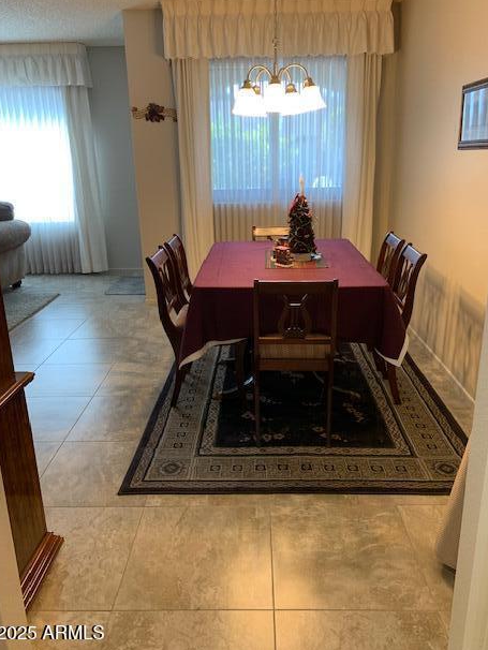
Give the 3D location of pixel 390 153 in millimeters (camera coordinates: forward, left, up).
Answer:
(4736, -1332, 1551)

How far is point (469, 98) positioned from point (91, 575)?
3.00m

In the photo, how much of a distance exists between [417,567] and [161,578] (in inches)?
35.9

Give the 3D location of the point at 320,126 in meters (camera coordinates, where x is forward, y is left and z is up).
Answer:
(4.70, -0.69, 1.79)

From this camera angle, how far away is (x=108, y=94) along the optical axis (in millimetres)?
5977

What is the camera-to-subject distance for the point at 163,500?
2.27m

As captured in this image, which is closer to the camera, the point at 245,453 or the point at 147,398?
the point at 245,453

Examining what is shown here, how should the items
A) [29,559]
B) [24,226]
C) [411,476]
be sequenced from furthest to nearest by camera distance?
[24,226] > [411,476] > [29,559]

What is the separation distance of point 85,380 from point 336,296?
1.91 m

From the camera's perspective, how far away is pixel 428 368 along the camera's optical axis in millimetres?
3537

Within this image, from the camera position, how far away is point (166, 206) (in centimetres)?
496

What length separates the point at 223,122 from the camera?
185 inches

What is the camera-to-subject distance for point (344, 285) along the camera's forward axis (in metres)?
2.67

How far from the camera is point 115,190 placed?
6292 mm

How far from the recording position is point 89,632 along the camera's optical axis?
1.68 meters

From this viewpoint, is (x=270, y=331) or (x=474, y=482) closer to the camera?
(x=474, y=482)

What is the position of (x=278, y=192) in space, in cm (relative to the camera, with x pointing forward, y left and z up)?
(490, -32, 124)

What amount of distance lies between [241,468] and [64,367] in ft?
5.92

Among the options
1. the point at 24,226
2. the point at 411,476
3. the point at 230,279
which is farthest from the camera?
the point at 24,226

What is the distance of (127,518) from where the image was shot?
2.16 meters

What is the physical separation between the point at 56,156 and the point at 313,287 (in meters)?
4.82

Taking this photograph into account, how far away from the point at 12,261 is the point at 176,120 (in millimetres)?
2328
